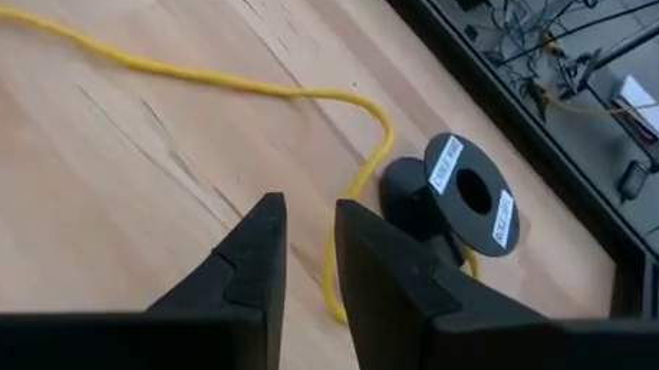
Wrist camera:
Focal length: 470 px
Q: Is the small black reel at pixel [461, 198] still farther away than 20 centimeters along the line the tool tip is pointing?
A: Nope
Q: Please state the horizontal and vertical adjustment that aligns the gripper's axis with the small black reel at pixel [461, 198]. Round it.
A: 8 centimeters right and 5 centimeters down
